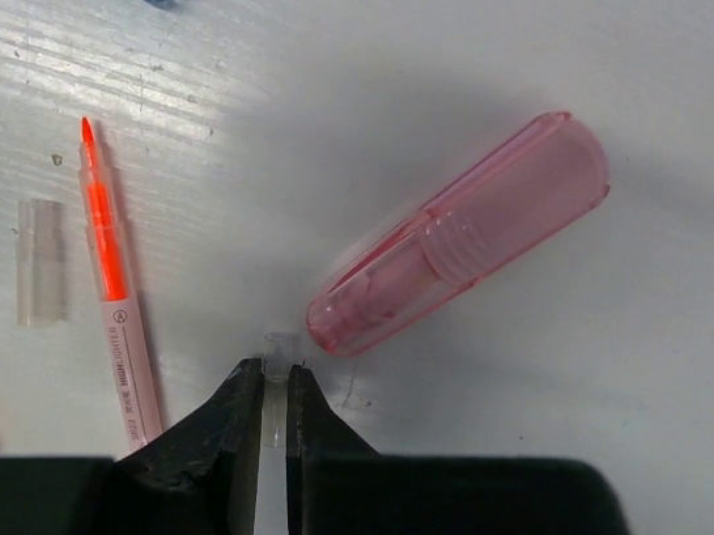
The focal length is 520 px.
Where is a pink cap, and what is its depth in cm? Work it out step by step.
Location: (544, 177)
Edge pixels: (309, 327), (598, 141)
Size in the image = √((598 - 309)² + (327 - 141)²) = 344 px
Physical size ≈ 8.6 cm
Depth = focal length × physical size / size in the image = 520 × 8.6 / 344 = 13.0 cm
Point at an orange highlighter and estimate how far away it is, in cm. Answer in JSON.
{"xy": [105, 228], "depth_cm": 13.2}
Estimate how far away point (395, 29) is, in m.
0.124
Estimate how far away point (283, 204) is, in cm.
13.6
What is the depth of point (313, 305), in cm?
14.0
